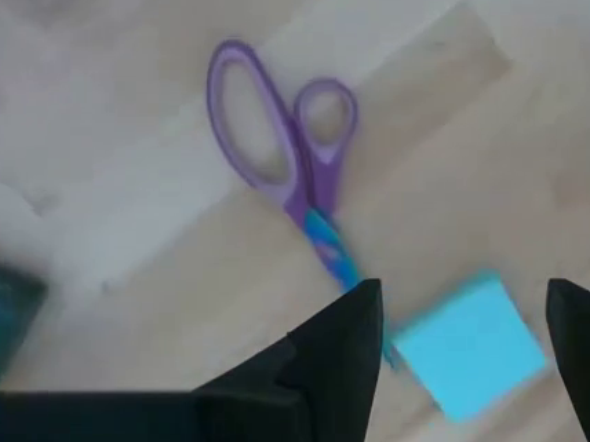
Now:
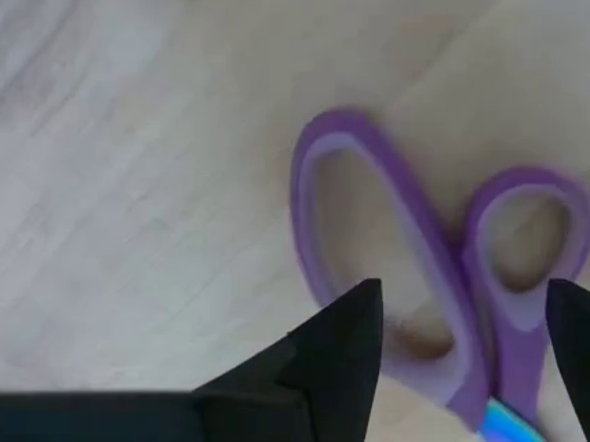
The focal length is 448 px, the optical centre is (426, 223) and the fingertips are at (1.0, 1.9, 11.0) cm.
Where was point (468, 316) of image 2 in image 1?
[297, 155]
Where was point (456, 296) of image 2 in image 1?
[292, 145]
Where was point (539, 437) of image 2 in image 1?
[339, 237]
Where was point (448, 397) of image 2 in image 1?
[283, 201]
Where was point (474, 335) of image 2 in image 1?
[300, 166]
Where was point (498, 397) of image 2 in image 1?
[314, 206]
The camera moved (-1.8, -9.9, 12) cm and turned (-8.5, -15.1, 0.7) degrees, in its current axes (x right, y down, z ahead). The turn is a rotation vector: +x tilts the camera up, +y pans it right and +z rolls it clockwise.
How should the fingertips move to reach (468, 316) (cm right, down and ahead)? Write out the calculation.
Same point in image 1: (297, 155)
Lens distortion: small
Without the rotation = (297, 155) rotated by (8.5, 15.1, -0.7) degrees = (415, 90)
Disparity in y = 90 − 316 = -226 px
Pixels from centre = 90 − 223 = -133 px
Depth = (focal length × move down − pixels from centre × move ahead) ÷ disparity = (448 × (-9.9) − (-133) × 12) ÷ (-226) = (-4435.2 − (-1596)) ÷ (-226) = -2839.2 ÷ (-226) = 12.6 cm
Right of the camera = (x − centre x) × depth ÷ focal length = (468 − 426) × 12.6 ÷ 448 = 1.2 cm
Down from the camera = (y − centre y) × depth ÷ focal length = (316 − 223) × 12.6 ÷ 448 = 2.6 cm
From the fingertips = (right, down, depth) − fingertips = (1.2, 2.6, 12.6) − (1.0, 1.9, 11.0) = (0.2, 0.7, 1.6) cm
Between the fingers? maybe
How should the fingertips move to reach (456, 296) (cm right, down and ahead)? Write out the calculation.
Same point in image 1: (292, 145)
Lens distortion: small
Without the rotation = (292, 145) rotated by (8.5, 15.1, -0.7) degrees = (410, 80)
Disparity in y = 80 − 296 = -216 px
Pixels from centre = 80 − 223 = -143 px
Depth = (focal length × move down − pixels from centre × move ahead) ÷ disparity = (448 × (-9.9) − (-143) × 12) ÷ (-216) = (-4435.2 − (-1716)) ÷ (-216) = -2719.2 ÷ (-216) = 12.6 cm
Right of the camera = (x − centre x) × depth ÷ focal length = (456 − 426) × 12.6 ÷ 448 = 0.8 cm
Down from the camera = (y − centre y) × depth ÷ focal length = (296 − 223) × 12.6 ÷ 448 = 2.1 cm
From the fingertips = (right, down, depth) − fingertips = (0.8, 2.1, 12.6) − (1.0, 1.9, 11.0) = (-0.2, 0.2, 1.6) cm
Between the fingers? maybe
